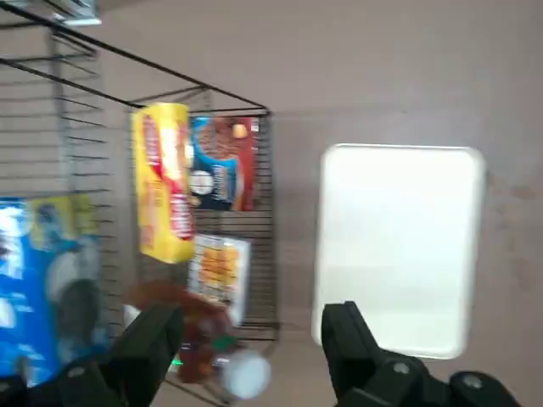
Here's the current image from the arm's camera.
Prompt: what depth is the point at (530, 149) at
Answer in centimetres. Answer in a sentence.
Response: The camera sees the point at (530, 149) at a depth of 52.8cm.

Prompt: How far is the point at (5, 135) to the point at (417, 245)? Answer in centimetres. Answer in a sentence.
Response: Taking depth into account, the point at (5, 135) and the point at (417, 245) are 83.9cm apart.

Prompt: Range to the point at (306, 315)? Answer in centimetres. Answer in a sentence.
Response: The camera's distance to the point at (306, 315) comes out to 61.7cm.

